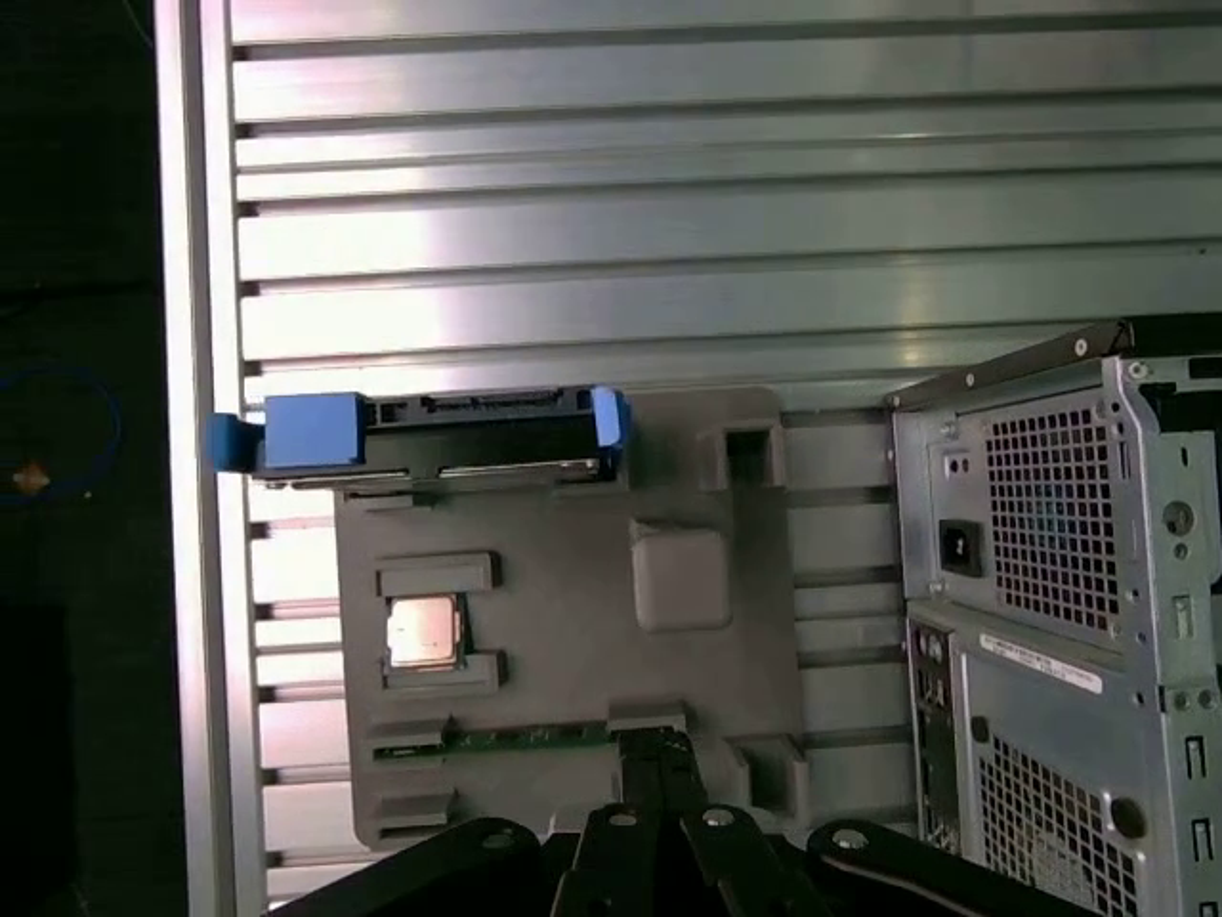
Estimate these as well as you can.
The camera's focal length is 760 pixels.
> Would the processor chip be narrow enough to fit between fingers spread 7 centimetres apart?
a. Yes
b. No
a. Yes
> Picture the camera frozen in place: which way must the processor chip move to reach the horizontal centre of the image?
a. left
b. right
b. right
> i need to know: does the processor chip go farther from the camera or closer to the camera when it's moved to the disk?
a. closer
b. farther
a. closer
